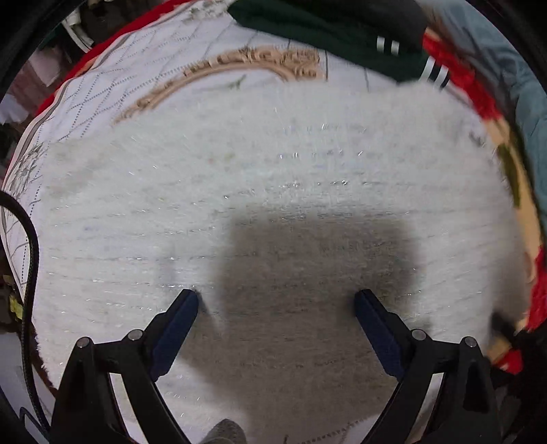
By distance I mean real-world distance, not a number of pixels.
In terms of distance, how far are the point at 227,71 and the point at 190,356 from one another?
27.2 centimetres

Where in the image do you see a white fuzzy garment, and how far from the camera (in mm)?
(274,178), 141 mm

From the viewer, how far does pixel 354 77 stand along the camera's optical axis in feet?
0.56

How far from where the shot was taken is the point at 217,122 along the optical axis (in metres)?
0.15

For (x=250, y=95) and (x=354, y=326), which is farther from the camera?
(x=250, y=95)

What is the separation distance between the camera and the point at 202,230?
0.14m

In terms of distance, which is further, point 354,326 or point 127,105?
point 127,105

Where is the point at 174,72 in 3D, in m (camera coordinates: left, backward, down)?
(0.126, -0.186, -0.204)

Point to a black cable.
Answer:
(31, 246)

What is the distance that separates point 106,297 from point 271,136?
0.618ft

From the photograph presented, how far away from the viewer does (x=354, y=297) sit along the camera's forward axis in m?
0.12

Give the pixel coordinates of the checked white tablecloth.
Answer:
[113,85]

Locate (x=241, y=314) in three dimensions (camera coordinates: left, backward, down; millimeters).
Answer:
(20, -124, 52)

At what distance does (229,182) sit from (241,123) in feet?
0.17

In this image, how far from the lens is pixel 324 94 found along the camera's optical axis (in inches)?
6.25

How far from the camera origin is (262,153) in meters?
0.14

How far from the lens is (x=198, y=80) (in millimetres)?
176

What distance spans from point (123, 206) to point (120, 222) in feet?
0.04

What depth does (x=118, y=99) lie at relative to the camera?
7.11 inches

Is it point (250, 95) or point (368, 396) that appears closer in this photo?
point (368, 396)
